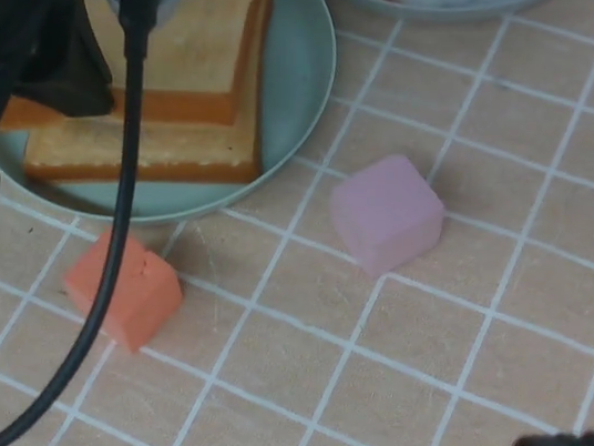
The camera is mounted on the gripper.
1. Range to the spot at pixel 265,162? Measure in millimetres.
488 millimeters
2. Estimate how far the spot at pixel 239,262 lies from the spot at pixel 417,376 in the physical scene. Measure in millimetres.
96 millimeters
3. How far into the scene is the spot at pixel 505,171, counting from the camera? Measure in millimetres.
490 millimeters
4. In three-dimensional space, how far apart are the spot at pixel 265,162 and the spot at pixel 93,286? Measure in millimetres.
111 millimeters
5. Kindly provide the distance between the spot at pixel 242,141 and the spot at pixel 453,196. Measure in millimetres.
102 millimeters
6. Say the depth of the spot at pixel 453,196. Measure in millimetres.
483 millimeters
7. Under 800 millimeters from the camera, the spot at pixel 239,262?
Yes
